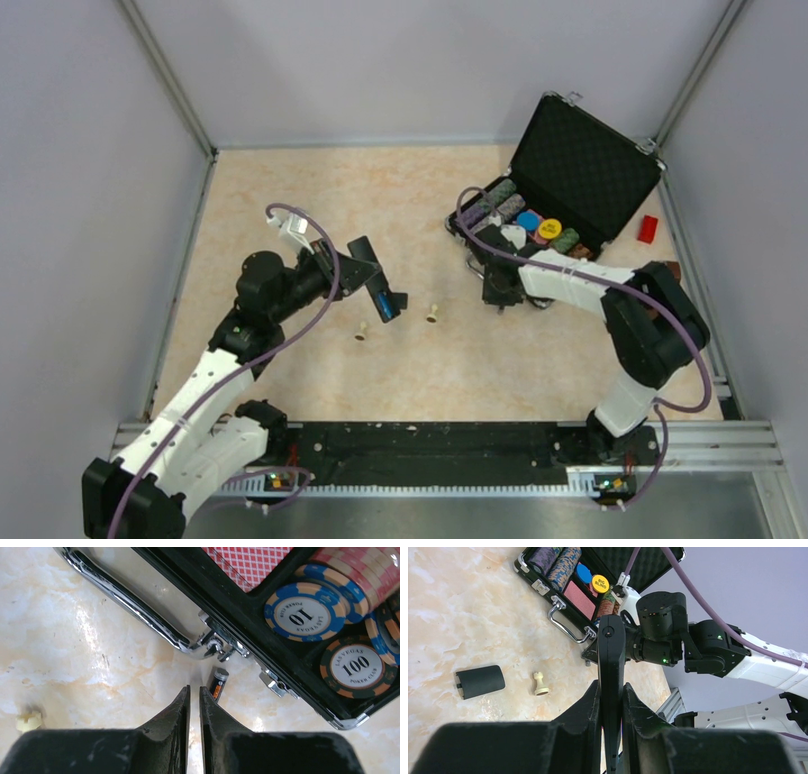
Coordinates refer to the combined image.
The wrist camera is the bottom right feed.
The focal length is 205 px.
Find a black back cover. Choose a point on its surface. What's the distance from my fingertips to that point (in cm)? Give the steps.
Where the fingertips would meet: at (611, 686), depth ≈ 14.9 cm
Black back cover: at (479, 681), depth ≈ 28.4 cm
Ahead = object depth − fingertip depth = 28.4 − 14.9 = 13.5 cm
Right of the fingertips ≈ -18.5 cm
Down from the fingertips ≈ 1.0 cm
Distance = √(ahead² + right² + down²) = √(13.5² + (-18.5)² + 1.0²) = 22.9 cm
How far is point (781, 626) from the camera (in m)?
0.632
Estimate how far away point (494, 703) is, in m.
0.297
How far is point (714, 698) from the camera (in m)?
0.799
